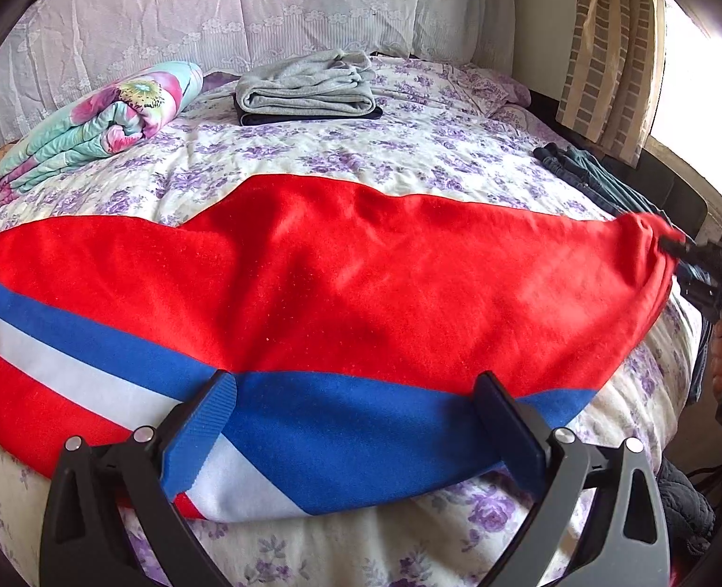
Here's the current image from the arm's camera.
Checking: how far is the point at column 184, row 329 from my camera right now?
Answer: 108 mm
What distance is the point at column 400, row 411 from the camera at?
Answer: 97 mm
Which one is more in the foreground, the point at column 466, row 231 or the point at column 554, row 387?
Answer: the point at column 554, row 387
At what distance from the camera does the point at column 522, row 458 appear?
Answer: 67 mm
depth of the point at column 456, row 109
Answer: 622 mm
